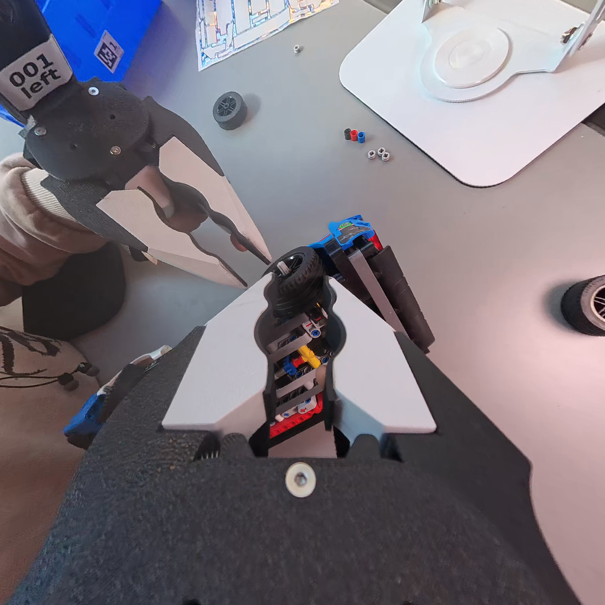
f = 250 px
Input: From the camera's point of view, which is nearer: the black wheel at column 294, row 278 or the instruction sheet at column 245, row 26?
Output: black wheel
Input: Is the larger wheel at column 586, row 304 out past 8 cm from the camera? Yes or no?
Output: yes
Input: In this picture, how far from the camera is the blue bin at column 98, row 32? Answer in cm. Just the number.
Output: 36
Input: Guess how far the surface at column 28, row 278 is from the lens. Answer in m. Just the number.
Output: 0.35
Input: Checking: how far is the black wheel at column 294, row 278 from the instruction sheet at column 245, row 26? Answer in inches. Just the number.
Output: 17
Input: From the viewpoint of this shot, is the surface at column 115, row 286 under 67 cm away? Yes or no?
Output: yes
